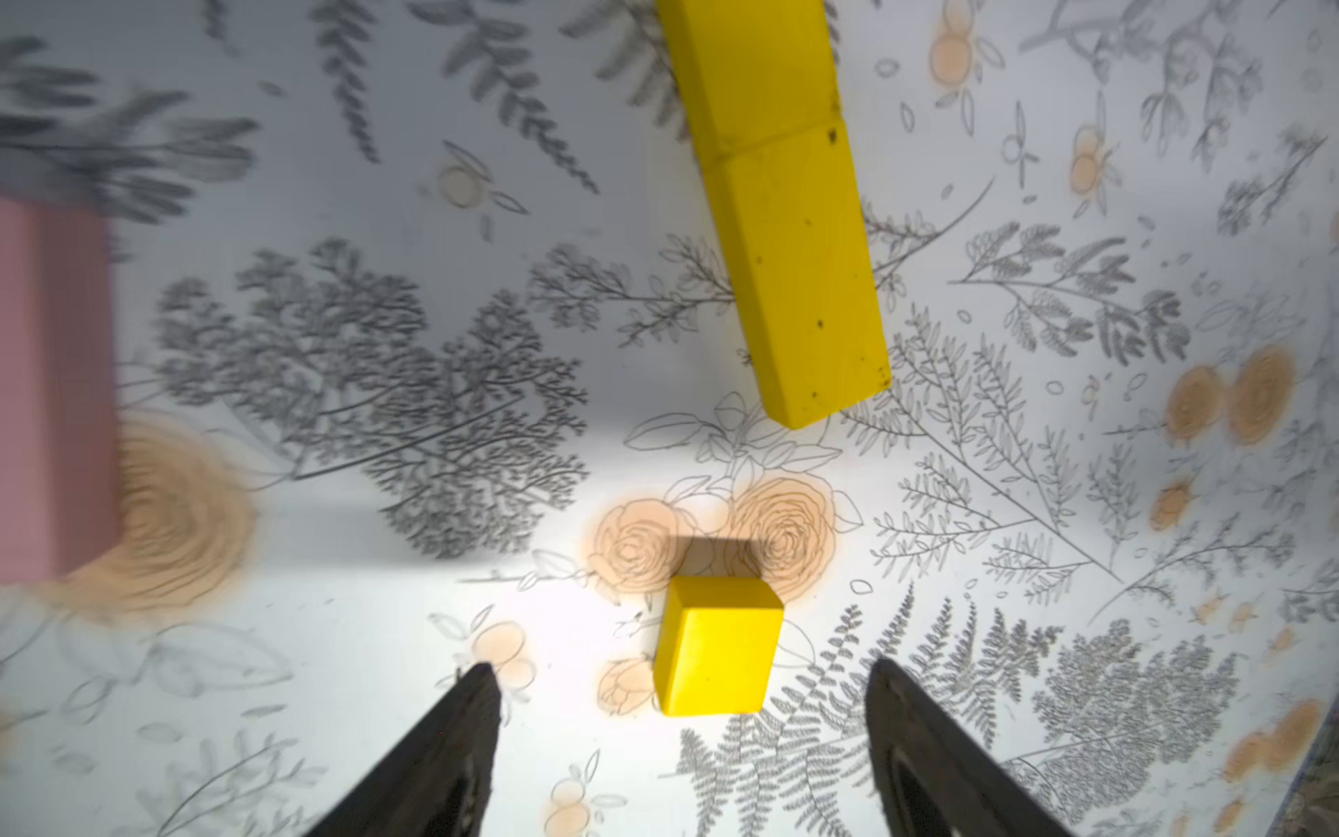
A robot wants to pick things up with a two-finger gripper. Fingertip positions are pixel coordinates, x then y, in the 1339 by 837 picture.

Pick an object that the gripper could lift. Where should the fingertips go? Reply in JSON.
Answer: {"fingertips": [[619, 643], [792, 633]]}

